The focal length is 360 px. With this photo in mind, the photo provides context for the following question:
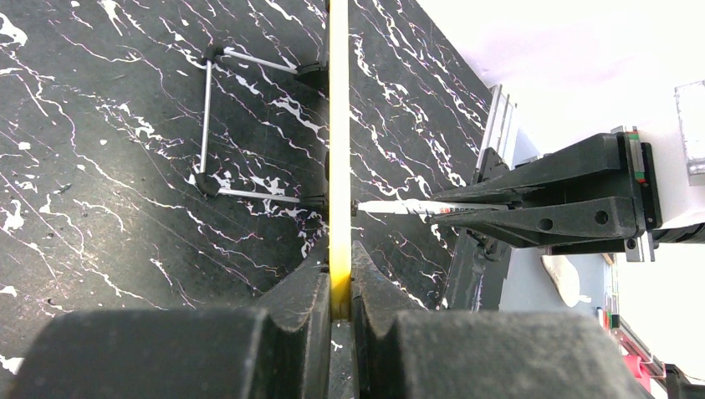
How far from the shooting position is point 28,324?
229 mm

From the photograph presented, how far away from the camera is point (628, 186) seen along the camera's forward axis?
7.97 inches

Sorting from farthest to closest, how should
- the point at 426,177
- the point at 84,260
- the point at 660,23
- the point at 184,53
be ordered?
the point at 660,23 → the point at 426,177 → the point at 184,53 → the point at 84,260

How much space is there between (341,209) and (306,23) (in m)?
0.426

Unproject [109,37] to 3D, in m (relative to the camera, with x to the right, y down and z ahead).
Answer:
(-0.211, -0.141, 0.307)

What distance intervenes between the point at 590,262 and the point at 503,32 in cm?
55.9

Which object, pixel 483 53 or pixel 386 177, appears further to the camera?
pixel 483 53

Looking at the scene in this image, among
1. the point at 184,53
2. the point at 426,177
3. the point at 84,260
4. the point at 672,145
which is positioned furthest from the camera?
the point at 426,177

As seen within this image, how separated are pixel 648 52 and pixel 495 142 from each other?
28.8 centimetres

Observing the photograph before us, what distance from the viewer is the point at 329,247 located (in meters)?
0.108

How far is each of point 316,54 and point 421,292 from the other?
0.333 meters

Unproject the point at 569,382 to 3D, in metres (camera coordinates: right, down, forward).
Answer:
(0.018, 0.015, 0.029)

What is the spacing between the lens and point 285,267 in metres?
0.356

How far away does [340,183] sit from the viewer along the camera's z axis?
11.0 cm

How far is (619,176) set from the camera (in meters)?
0.208

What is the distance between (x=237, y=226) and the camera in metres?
0.336

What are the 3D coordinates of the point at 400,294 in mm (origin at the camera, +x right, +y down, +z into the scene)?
(10, 21, 79)

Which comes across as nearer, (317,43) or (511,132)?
(317,43)

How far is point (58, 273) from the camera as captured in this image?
24.5cm

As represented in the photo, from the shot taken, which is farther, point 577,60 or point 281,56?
point 577,60

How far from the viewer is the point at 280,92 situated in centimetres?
40.8

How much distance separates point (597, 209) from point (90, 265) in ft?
1.108

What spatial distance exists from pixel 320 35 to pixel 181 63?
0.649 ft
